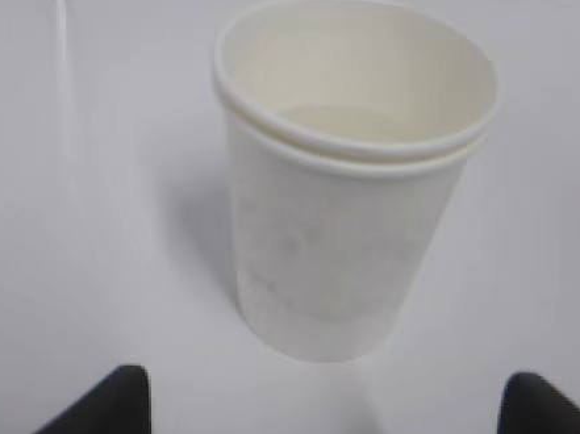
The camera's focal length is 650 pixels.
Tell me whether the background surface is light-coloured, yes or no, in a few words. Yes, it is light-coloured.
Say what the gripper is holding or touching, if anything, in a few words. Nothing.
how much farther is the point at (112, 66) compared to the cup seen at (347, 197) 170 millimetres.
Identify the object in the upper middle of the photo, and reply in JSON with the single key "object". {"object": "two nested white paper cups"}
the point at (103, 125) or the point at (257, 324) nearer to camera The point at (257, 324).
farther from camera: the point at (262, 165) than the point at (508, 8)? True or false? False.
